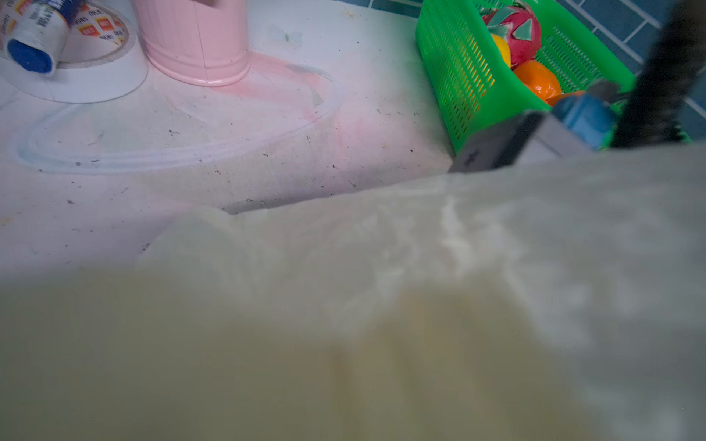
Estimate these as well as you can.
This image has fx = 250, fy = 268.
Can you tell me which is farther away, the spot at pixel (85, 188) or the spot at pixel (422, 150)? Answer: The spot at pixel (422, 150).
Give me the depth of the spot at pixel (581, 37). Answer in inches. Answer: 14.5 inches.
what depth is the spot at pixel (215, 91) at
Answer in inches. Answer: 9.2 inches.
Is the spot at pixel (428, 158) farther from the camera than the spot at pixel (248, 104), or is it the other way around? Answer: The spot at pixel (428, 158).
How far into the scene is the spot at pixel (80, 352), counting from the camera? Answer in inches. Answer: 5.0 inches.
